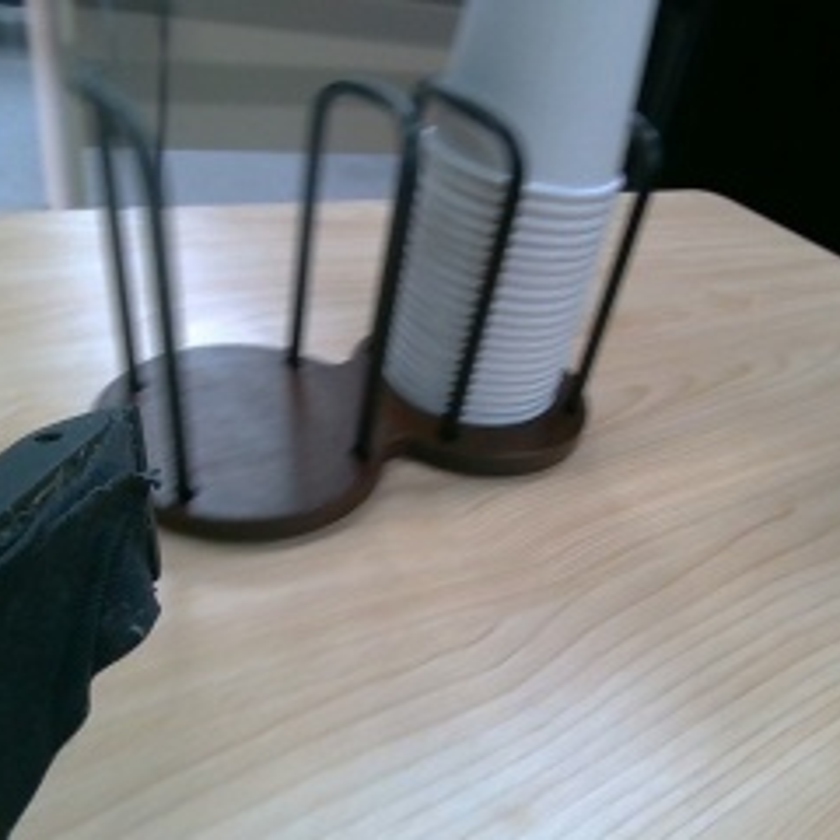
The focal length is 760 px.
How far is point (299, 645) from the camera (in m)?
0.223
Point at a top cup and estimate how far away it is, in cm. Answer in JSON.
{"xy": [547, 61], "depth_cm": 23.7}
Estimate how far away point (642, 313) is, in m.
0.461
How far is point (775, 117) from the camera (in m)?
1.284
